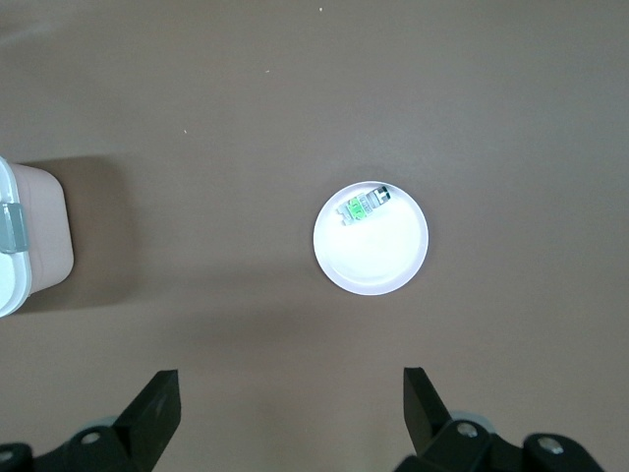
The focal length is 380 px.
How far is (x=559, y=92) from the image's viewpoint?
1.963 feet

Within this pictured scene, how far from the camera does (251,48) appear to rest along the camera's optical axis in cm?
61.0

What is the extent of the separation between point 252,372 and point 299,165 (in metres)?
0.364

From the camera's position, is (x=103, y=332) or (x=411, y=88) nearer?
(x=411, y=88)

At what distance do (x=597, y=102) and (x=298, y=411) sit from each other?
2.325 ft

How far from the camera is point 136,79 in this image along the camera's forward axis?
0.622m

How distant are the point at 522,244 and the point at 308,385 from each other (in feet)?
1.421

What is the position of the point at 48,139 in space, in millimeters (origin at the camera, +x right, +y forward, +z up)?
(-453, 637, 166)

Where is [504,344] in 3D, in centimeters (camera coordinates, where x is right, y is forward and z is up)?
(31.8, 64.0, -18.1)

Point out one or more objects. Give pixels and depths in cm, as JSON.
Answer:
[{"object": "box", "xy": [26, 236], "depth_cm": 50.9}, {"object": "pink plate", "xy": [374, 270], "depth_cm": 63.6}]

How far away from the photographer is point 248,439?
2.211ft

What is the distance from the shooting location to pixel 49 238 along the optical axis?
58.1cm

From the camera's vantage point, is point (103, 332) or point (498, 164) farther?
point (103, 332)

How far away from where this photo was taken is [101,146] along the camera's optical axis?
63.4 cm

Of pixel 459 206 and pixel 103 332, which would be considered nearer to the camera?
pixel 459 206

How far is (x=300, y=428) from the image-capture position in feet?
2.192

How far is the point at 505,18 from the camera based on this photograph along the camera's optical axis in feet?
1.938

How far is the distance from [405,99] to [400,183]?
5.25 inches
